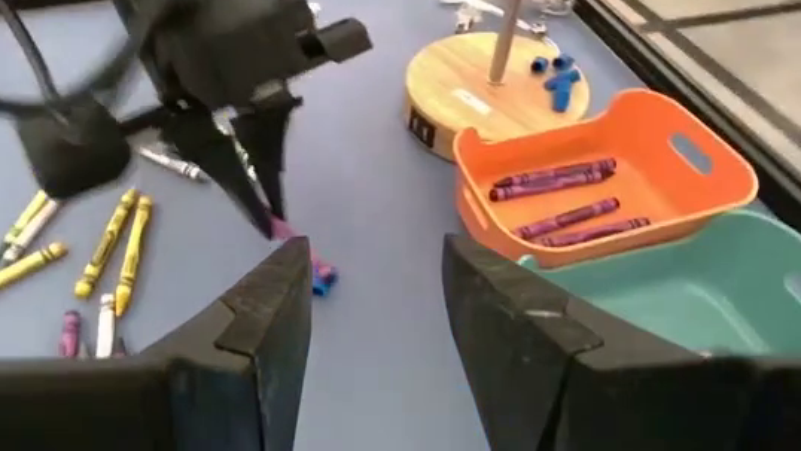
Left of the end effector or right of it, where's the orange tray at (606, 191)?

Right

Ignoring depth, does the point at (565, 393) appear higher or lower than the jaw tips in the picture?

Lower

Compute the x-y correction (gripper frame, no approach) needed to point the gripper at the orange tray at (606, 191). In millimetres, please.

Right by 183 mm, down by 69 mm

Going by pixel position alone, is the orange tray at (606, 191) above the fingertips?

Yes

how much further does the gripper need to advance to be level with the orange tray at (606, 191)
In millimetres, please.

218 mm

